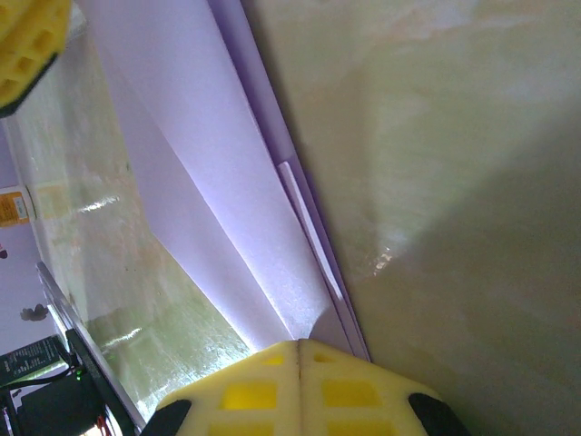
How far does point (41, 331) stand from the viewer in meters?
0.63

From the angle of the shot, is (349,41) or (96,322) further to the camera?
(96,322)

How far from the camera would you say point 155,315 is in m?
0.18

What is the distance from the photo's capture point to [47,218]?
0.38m

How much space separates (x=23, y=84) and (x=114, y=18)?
5.1 centimetres

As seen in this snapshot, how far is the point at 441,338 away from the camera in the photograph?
0.06 meters

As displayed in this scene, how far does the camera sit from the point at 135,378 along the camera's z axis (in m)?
0.26

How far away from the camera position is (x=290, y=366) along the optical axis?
75 millimetres

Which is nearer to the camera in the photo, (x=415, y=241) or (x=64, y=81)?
(x=415, y=241)

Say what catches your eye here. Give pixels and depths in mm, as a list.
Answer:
- folded paper (209,182): 106 mm

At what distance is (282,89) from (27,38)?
108 millimetres

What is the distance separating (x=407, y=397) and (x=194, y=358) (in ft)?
0.39

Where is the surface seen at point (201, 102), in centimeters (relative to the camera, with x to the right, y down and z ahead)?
(-2.5, -3.2, 9.7)

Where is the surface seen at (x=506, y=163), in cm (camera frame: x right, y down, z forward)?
(3.0, -0.8, 4.9)

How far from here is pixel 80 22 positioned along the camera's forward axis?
156 millimetres

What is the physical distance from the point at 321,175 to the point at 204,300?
8.2 cm

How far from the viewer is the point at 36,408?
0.34 m
